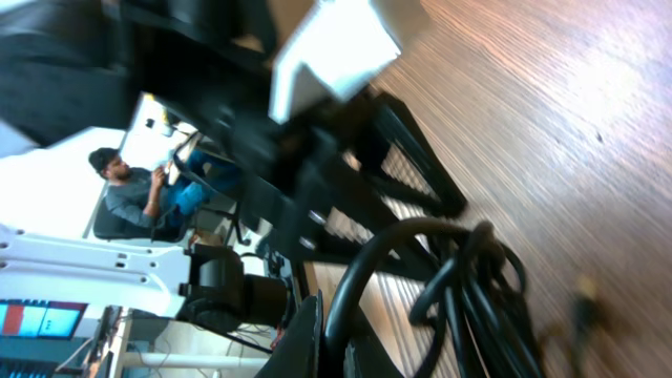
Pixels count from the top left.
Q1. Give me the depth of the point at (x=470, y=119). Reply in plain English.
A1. Estimated at 34.2 cm.

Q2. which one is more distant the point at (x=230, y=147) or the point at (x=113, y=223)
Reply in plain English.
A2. Farther: the point at (x=113, y=223)

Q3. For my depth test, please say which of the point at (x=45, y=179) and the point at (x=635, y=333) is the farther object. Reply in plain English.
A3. It would be the point at (x=45, y=179).

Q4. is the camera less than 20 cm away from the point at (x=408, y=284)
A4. No

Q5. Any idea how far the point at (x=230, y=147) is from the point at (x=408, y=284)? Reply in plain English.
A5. I'd say 23.7 cm.

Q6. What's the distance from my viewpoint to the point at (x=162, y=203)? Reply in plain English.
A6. I'd say 242.4 cm.

